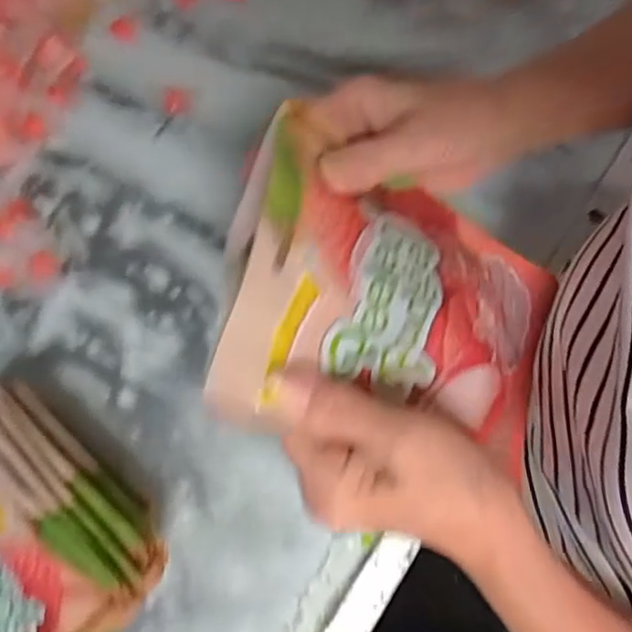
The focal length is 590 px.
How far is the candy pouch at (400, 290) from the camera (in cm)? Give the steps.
Opposite edges: (226, 241), (548, 314)
Actual span ≈ 16.7 cm
Span in the image = √((548 - 226)² + (314 - 241)²) = 330 px
Distance = focal length × actual span / span in the image = 590 × 16.7 / 330 = 29.9 cm
